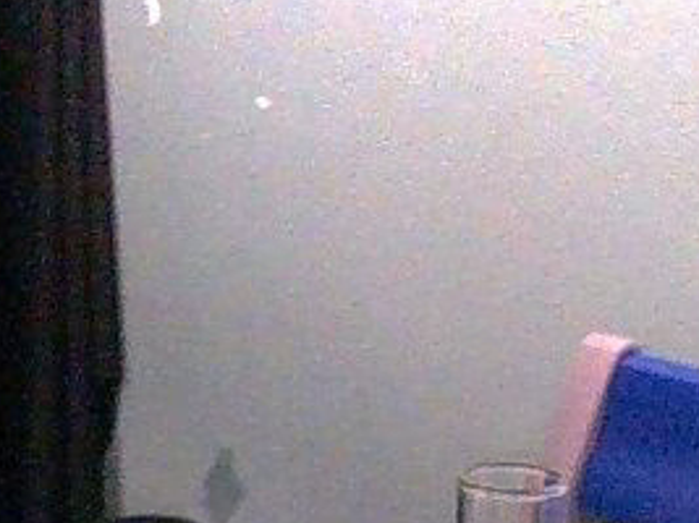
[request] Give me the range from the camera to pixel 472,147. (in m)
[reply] 0.647 metres
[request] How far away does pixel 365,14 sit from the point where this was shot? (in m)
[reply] 0.728 metres
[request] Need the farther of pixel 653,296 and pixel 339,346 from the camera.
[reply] pixel 339,346
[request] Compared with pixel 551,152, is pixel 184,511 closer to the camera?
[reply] no
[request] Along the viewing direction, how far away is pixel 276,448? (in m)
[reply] 0.834 metres
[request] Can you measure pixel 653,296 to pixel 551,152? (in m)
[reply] 0.108 metres
